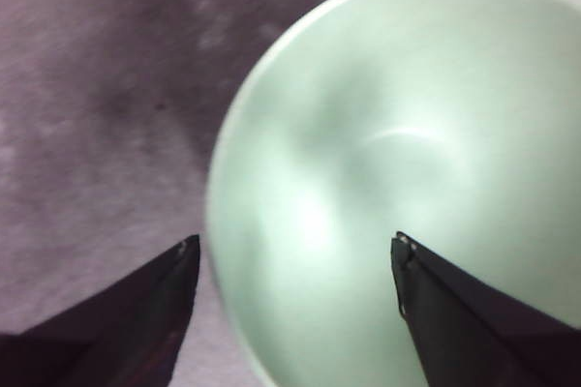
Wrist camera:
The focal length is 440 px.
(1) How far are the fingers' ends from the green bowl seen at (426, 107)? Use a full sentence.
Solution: Distance from the claw tips to the green bowl seen at (426, 107) is estimated at 11.7cm.
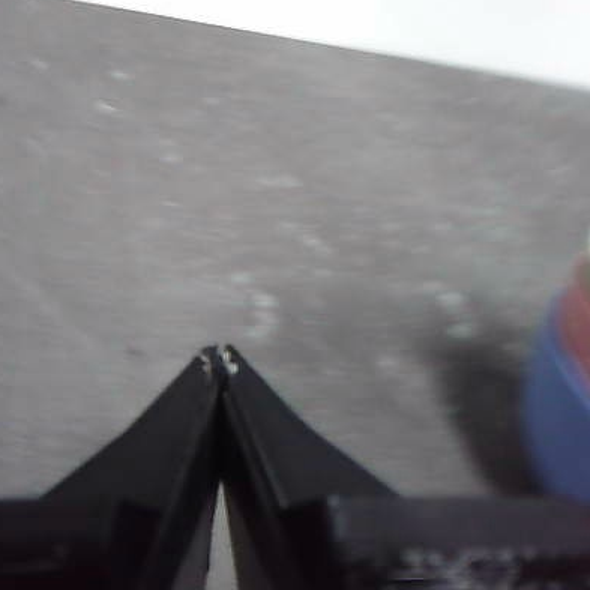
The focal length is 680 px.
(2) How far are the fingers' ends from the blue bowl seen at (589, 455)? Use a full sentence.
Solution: Distance from the claw tips to the blue bowl seen at (589, 455) is estimated at 17.0cm.
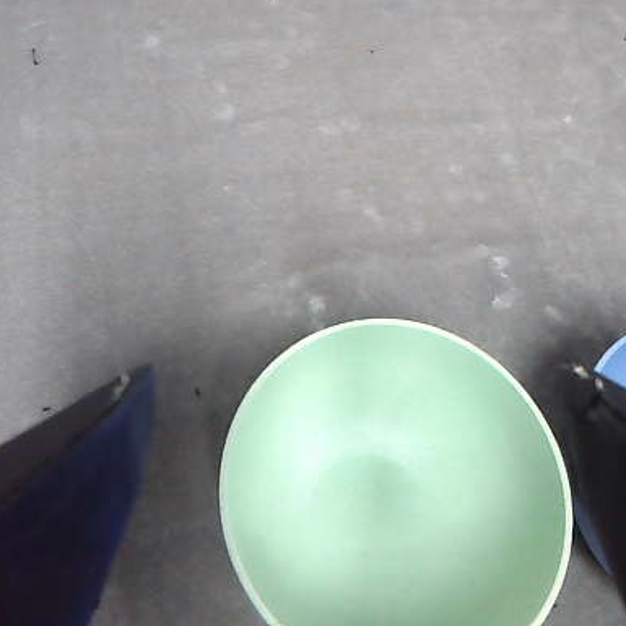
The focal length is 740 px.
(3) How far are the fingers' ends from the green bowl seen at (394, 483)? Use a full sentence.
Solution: Distance from the claw tips to the green bowl seen at (394, 483) is estimated at 26.1cm.
